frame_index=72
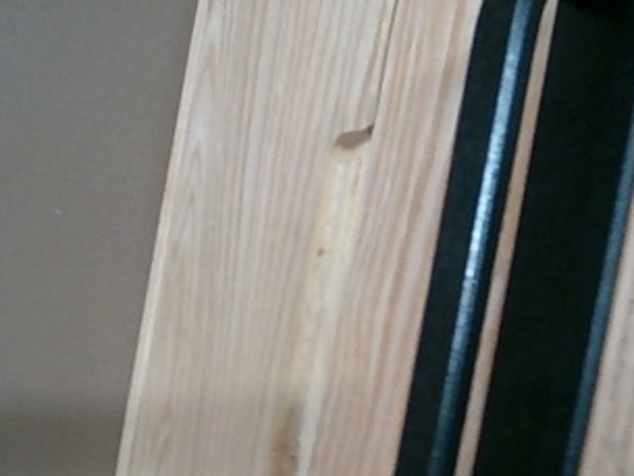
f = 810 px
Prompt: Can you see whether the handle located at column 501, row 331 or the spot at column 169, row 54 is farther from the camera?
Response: spot at column 169, row 54

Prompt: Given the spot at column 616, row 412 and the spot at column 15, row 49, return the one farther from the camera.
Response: spot at column 15, row 49

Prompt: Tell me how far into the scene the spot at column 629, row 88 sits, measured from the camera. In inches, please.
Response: 6.6

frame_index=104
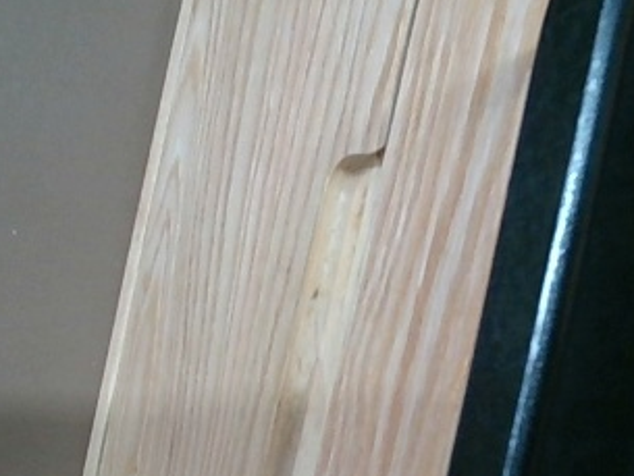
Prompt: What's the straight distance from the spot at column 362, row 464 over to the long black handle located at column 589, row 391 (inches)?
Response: 2.9

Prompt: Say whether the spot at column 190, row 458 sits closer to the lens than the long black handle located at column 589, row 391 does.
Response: no

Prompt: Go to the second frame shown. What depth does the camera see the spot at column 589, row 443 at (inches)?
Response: 5.1

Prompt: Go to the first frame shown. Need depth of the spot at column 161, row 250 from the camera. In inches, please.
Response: 15.0

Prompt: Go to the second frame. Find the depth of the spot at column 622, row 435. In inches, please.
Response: 5.1

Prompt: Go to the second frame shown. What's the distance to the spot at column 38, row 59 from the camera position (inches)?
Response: 12.5

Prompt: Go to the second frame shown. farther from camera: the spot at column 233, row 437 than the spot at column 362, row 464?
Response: yes

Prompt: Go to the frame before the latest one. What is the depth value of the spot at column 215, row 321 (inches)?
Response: 12.7

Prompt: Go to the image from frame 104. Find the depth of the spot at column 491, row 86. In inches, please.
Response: 7.1

